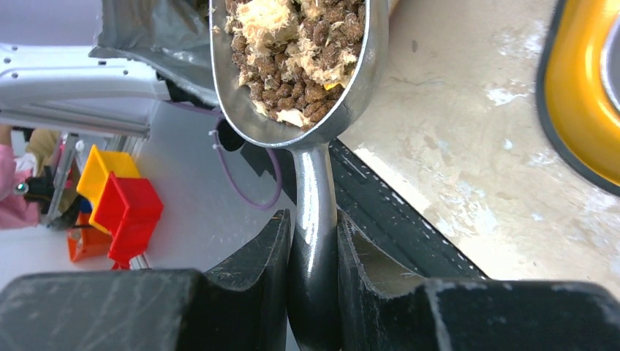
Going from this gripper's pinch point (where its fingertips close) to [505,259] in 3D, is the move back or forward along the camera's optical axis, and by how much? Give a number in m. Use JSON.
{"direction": "forward", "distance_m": 0.148}

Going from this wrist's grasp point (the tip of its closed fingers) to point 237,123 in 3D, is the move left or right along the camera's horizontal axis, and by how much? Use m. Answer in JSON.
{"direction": "left", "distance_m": 0.031}

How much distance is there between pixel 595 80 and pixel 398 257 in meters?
0.232

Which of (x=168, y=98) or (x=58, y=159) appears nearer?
(x=168, y=98)

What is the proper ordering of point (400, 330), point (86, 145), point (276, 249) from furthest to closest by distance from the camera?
1. point (86, 145)
2. point (276, 249)
3. point (400, 330)

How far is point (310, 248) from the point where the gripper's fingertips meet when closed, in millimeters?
37

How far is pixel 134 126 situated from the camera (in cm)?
72.3

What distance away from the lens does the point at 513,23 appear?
29.9 cm

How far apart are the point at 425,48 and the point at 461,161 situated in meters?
0.133

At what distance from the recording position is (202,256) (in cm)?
58.4

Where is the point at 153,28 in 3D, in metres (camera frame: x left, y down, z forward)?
(0.127, -0.118, 0.245)

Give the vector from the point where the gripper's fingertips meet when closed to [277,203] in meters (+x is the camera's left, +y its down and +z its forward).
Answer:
(0.055, 0.009, 0.323)

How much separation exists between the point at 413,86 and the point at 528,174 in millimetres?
149

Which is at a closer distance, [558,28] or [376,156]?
[558,28]

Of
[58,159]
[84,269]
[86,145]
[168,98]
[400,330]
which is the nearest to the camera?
[400,330]

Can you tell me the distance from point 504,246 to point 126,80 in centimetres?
45.5

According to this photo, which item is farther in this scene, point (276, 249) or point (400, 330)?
point (276, 249)

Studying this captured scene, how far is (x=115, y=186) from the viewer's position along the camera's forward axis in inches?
25.52

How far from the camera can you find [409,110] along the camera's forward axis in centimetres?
36.0

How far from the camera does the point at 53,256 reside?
7.228 ft

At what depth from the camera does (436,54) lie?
0.344 m

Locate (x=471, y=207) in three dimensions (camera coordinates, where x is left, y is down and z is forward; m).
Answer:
(-0.156, 0.027, 0.315)

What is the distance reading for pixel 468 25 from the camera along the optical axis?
1.064 feet

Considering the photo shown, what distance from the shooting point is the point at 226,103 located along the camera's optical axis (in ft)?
0.449

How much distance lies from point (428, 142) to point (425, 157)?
1.6 centimetres

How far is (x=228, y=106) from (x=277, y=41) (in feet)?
0.112

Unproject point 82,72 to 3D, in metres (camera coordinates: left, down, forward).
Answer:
(0.272, -0.125, 0.365)
